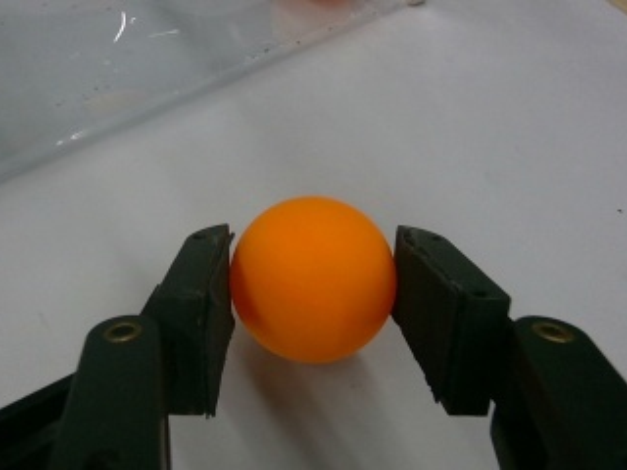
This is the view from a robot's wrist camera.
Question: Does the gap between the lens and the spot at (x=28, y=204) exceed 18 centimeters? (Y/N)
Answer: N

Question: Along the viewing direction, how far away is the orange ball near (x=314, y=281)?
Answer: approximately 7.3 centimeters

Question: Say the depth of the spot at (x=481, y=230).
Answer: approximately 15.4 centimeters

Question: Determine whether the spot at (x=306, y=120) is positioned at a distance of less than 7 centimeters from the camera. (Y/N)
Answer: N

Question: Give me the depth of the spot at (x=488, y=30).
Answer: approximately 20.8 centimeters

